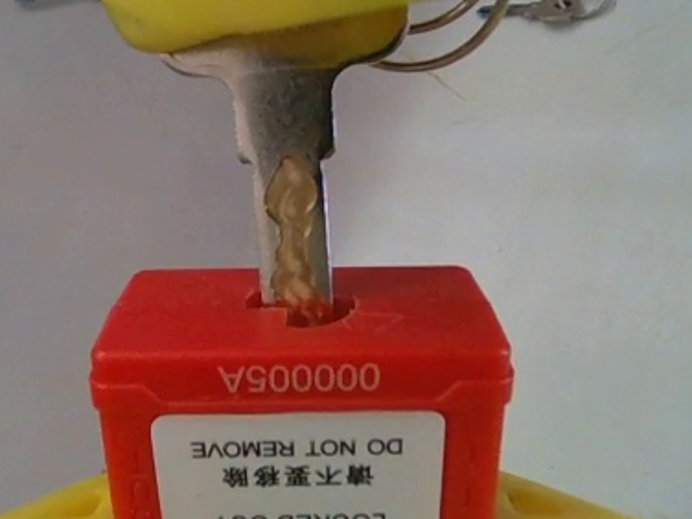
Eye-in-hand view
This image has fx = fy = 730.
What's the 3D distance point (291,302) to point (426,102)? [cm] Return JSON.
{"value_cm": 19.0}

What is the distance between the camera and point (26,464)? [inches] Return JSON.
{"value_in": 9.0}

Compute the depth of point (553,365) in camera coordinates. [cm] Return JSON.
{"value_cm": 20.0}

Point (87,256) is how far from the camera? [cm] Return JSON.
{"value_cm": 25.9}

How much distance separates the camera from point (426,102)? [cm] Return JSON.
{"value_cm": 24.9}

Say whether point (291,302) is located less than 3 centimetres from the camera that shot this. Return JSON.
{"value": false}

